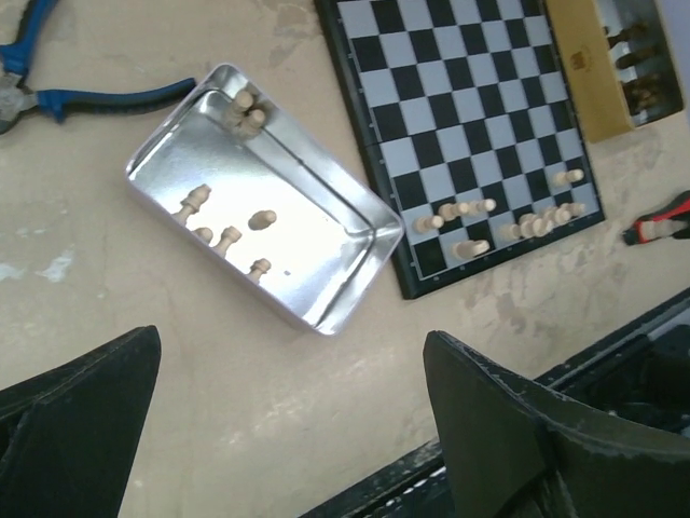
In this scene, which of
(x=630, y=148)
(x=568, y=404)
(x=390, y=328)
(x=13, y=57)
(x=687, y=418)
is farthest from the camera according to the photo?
(x=630, y=148)

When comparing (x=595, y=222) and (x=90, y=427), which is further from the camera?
(x=595, y=222)

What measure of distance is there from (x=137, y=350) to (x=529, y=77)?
1.677 feet

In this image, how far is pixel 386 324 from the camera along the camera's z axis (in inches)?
16.80

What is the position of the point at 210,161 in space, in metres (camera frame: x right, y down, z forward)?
(-0.107, -0.077, 0.362)

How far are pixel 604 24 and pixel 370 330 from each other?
1.453 feet

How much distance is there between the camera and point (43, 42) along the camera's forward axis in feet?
1.038

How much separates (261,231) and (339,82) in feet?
0.514

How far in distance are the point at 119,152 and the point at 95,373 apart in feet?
0.921

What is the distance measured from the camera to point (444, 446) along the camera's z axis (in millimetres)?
127

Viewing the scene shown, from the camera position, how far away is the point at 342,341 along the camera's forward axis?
40.5 cm

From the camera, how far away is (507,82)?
49.3 cm

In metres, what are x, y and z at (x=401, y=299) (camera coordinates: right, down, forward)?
(0.051, 0.037, 0.436)

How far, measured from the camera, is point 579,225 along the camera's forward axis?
528 mm

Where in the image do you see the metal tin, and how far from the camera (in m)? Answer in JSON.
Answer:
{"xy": [294, 183], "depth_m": 0.393}

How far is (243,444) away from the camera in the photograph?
1.183 ft

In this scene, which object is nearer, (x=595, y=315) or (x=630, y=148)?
(x=595, y=315)

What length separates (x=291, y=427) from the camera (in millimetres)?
379
